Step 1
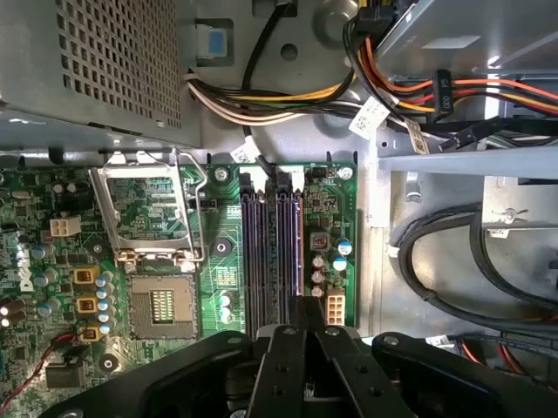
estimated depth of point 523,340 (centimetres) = 21.4
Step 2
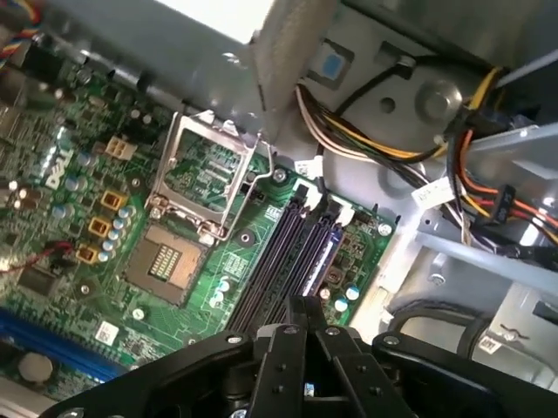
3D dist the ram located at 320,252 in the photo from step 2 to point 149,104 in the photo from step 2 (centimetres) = 13.6
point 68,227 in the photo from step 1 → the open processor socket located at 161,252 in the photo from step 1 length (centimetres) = 5.4
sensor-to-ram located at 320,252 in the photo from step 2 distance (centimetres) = 20.6
